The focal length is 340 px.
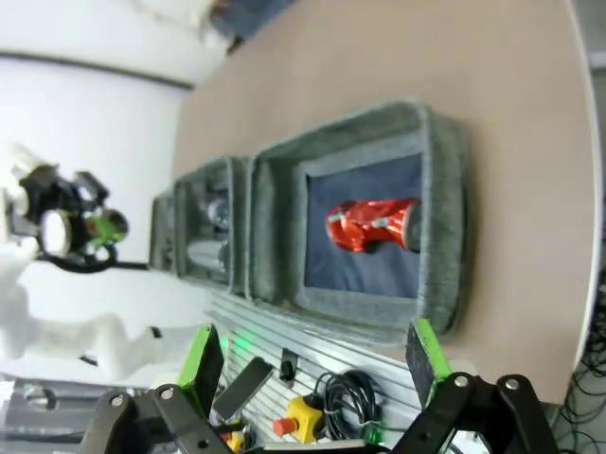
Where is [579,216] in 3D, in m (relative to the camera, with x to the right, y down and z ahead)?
(0.227, -0.015, 0.218)

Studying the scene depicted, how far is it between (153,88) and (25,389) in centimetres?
199.6

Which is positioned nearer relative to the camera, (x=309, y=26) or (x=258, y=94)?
(x=309, y=26)

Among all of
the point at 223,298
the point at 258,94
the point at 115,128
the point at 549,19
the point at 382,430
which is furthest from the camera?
the point at 115,128

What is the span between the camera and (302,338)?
2.392ft

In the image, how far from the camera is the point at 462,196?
0.944ft

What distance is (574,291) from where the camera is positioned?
0.22 metres

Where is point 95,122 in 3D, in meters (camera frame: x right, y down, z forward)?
(-0.996, -0.532, 1.373)

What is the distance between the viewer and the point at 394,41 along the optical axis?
391mm

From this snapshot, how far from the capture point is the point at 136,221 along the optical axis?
4.926 feet

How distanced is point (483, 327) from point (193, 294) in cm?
164.6

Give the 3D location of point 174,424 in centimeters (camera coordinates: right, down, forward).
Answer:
(-3.5, 5.2, 7.9)

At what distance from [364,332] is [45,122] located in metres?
1.67

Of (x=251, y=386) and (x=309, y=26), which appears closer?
(x=309, y=26)

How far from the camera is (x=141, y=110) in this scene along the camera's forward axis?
59.54 inches

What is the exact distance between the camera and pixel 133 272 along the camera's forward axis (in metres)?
1.52

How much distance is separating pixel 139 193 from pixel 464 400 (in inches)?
65.52

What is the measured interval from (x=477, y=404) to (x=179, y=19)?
1785 millimetres

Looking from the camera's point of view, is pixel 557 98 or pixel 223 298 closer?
pixel 557 98

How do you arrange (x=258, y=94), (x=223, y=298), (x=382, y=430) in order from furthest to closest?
(x=223, y=298), (x=258, y=94), (x=382, y=430)

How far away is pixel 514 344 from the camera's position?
255 mm

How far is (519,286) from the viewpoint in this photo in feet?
0.85

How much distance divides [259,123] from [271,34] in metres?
0.22
